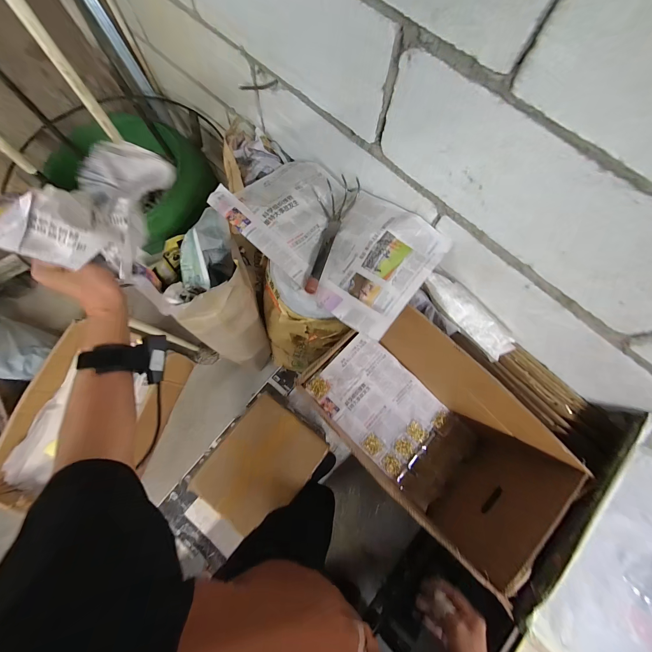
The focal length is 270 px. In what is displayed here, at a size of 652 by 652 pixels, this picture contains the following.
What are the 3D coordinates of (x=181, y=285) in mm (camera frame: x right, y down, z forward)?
(-394, -111, 745)

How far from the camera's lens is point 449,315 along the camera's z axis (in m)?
0.689

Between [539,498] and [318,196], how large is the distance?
0.973m

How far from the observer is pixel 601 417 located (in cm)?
67.1

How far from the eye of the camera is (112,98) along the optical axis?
1.173m

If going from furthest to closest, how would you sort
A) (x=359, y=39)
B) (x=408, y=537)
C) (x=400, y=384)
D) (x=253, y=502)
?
(x=408, y=537) → (x=400, y=384) → (x=253, y=502) → (x=359, y=39)

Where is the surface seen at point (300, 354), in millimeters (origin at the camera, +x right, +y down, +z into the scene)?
(-101, 111, 1079)

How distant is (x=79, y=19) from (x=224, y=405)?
1.334 metres

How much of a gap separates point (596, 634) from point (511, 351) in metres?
0.536

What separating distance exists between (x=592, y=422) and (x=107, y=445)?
3.210ft

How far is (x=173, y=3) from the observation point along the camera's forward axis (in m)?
0.777

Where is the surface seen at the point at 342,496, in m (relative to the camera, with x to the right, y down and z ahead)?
(0.075, 0.770, 1.235)

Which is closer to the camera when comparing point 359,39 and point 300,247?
point 359,39

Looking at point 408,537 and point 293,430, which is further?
point 408,537

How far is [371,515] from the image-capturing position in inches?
47.30

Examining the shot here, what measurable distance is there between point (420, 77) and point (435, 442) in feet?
3.274

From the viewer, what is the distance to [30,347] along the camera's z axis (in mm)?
1067

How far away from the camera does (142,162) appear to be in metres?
0.414

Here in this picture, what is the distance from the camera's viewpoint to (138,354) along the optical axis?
1.259 ft

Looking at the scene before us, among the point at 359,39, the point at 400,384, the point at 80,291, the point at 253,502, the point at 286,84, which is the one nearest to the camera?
the point at 80,291

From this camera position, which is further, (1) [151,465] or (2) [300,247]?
(1) [151,465]

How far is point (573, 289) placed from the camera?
507 millimetres

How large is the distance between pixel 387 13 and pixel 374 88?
0.325ft
